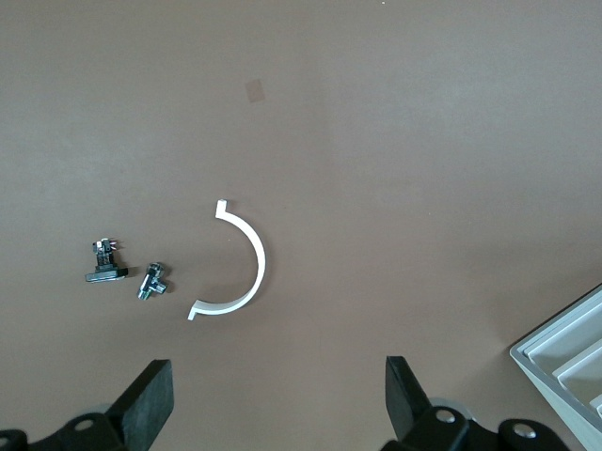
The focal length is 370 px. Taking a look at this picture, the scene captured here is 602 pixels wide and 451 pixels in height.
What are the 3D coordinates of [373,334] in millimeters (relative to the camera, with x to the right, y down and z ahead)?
(111, 168, 579)

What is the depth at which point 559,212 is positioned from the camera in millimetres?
540

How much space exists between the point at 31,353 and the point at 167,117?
45.4 centimetres

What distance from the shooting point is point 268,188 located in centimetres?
54.6

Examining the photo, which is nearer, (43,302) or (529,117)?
(529,117)

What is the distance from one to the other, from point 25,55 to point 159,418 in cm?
61.1

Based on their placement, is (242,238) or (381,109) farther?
(242,238)

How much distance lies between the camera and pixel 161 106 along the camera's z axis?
530 mm

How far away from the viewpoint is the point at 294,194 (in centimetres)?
54.6

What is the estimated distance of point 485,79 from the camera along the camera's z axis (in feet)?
1.683

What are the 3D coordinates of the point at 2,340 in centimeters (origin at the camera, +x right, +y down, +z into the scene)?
(-49.8, 18.4, 59.8)

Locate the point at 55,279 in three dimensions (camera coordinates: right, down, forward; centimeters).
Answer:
(-39.8, 8.0, 57.8)

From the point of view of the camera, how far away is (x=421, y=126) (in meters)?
0.526

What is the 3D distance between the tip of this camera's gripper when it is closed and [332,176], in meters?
0.405

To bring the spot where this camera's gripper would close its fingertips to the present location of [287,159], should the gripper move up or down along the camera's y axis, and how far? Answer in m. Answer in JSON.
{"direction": "up", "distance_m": 0.166}

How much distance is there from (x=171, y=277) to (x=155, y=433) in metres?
0.465

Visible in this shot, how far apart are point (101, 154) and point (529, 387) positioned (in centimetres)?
76.8

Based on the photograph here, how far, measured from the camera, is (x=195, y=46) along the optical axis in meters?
0.516

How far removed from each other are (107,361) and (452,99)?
67.9 centimetres

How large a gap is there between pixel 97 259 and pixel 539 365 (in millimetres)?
690

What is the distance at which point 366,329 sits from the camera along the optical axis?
57.8 cm

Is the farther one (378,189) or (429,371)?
(429,371)

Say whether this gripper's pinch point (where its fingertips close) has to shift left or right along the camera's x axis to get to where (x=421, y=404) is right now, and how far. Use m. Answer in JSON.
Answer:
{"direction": "right", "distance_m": 0.048}

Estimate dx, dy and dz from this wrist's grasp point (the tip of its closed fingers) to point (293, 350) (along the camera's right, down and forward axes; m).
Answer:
(-0.007, 0.134, 0.423)

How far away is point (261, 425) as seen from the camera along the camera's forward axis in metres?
0.611
